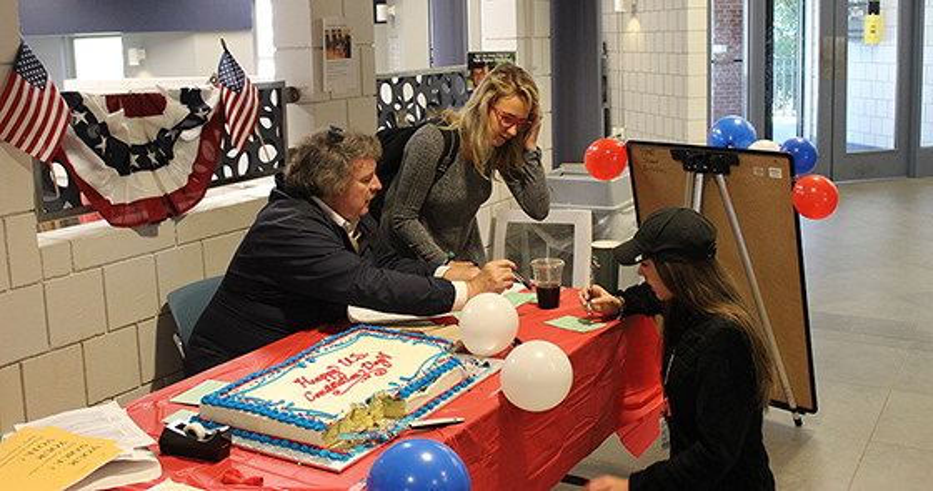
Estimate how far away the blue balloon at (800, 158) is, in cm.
361.5
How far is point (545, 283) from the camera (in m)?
2.848
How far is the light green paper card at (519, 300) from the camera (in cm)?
301.0
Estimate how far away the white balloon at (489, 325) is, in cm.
230.3
